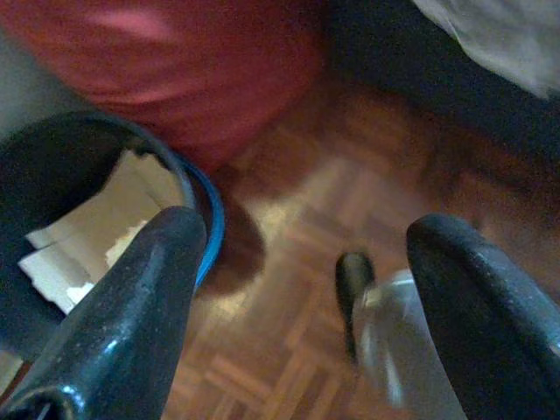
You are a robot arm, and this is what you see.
The spot at pixel x=158, y=356 has a depth from the camera of 65 mm.
Given the spot at pixel x=500, y=346 and the spot at pixel x=535, y=244, the farther one from the lens is the spot at pixel x=535, y=244.
Between the spot at pixel x=457, y=322 and the spot at pixel x=80, y=71, the one closer to the camera is the spot at pixel x=457, y=322.
Seen from the camera, the spot at pixel x=495, y=291 lies at a depth of 65 mm.
Relative to the camera, the spot at pixel x=174, y=242 sits at a depth of 79 mm.
